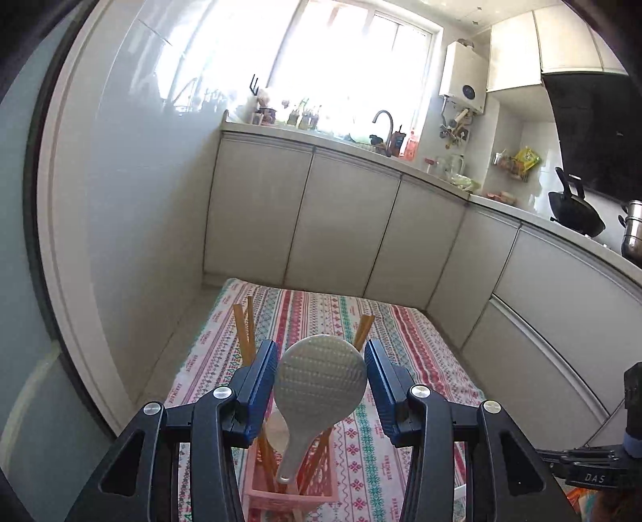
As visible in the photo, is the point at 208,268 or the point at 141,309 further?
the point at 208,268

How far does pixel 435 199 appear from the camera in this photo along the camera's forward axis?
105.8 cm

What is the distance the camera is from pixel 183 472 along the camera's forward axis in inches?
7.48

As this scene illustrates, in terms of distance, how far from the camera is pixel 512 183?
123.5 cm

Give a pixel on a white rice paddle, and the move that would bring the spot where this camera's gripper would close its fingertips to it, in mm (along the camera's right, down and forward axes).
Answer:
(319, 388), offset (-1, 15, -22)

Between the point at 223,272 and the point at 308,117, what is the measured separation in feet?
3.636

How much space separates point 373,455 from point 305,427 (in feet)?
0.865

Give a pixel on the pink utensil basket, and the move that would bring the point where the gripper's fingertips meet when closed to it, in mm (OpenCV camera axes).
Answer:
(289, 488), offset (-32, 167, 48)

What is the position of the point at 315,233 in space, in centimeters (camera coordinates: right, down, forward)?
(-2.9, -21.5, 108.1)

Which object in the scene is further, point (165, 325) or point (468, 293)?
point (468, 293)

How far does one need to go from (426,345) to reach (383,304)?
0.597 ft

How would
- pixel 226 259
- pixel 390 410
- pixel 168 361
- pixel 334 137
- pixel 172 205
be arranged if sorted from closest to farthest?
pixel 390 410 < pixel 172 205 < pixel 168 361 < pixel 226 259 < pixel 334 137

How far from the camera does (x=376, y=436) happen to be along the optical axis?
31.8cm

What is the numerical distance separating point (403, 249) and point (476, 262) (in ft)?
1.212

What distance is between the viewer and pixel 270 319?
52.6cm

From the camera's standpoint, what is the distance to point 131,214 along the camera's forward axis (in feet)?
1.361

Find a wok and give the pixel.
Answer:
[576, 211]

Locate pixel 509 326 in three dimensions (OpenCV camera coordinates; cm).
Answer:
(72.1, 17.1, 74.3)

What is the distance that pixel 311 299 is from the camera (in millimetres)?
650

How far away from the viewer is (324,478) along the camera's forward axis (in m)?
0.180
